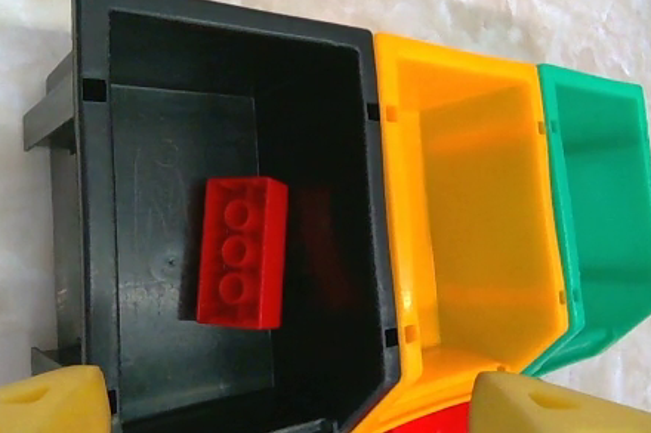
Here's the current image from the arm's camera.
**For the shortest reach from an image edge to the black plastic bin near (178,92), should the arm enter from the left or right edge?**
Left.

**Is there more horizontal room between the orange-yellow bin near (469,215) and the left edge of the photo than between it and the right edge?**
Yes.

